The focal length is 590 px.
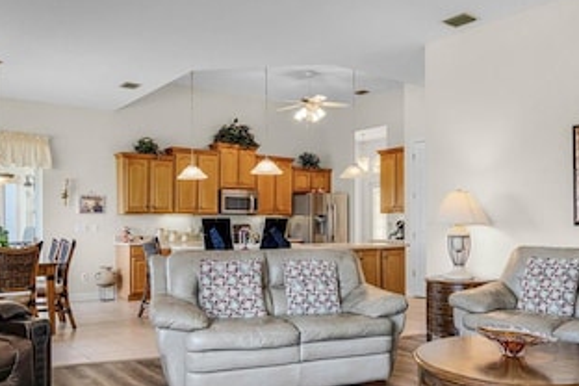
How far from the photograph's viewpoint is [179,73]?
6.76 m

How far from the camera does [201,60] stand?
20.4ft

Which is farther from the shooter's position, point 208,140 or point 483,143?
point 208,140

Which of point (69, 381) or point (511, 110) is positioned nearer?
point (69, 381)

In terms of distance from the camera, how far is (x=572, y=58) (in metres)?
4.55

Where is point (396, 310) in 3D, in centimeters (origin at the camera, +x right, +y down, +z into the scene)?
(74, 81, 396)

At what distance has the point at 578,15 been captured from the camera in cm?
452

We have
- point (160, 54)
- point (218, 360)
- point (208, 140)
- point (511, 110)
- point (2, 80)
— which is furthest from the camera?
point (208, 140)

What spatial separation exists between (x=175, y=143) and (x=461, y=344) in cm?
698

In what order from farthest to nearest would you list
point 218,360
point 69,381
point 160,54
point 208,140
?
point 208,140 > point 160,54 > point 69,381 > point 218,360

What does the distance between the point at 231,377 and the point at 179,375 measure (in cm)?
33

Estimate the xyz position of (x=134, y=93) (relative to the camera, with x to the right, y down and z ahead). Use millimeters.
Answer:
(-1982, -1267, 7781)

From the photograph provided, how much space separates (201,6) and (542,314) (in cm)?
346

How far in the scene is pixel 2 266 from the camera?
531cm

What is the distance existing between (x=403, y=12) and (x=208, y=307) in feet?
9.32

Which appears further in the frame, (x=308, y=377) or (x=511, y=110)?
(x=511, y=110)

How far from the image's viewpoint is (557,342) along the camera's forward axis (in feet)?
9.99

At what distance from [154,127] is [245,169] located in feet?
4.97

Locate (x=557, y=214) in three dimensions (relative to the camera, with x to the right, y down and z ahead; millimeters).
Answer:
(2168, 176, 4614)

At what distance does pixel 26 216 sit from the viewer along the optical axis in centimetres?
834

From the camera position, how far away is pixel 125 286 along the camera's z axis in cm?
840

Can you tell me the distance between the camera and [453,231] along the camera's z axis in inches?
206

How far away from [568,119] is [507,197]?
83 cm
